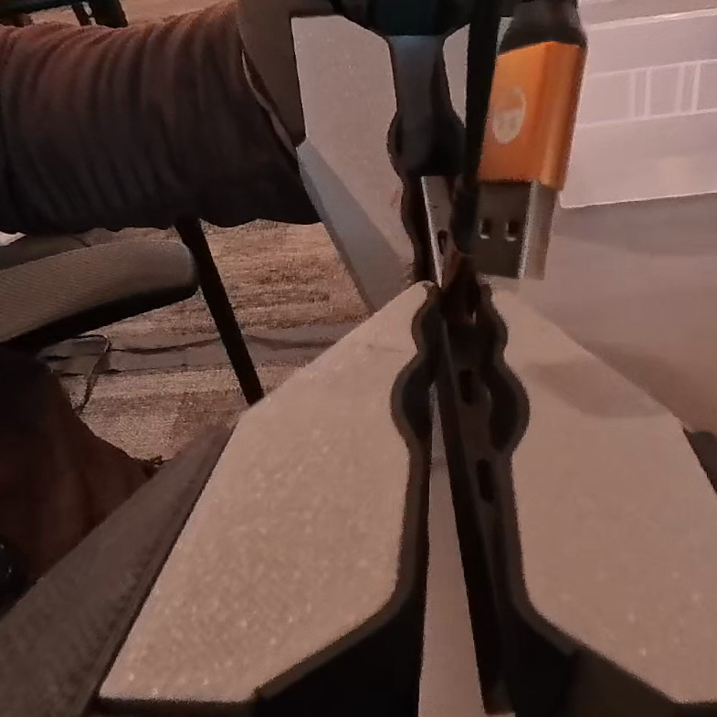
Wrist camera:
Prompt: Pixel (590, 569) — depth? (Unit: m)
Response: Approx. 0.073 m

Prompt: Let me check the distance from pixel (177, 314) to pixel (545, 669). (Unit: m)
Response: Approx. 1.767 m

Prompt: So is pixel (164, 224) further from the camera than 0.92 m, would you say?
Response: No

Prompt: What is the direct line distance between pixel (664, 5) and pixel (15, 281)? (Unit: m)
Response: Approx. 0.499 m

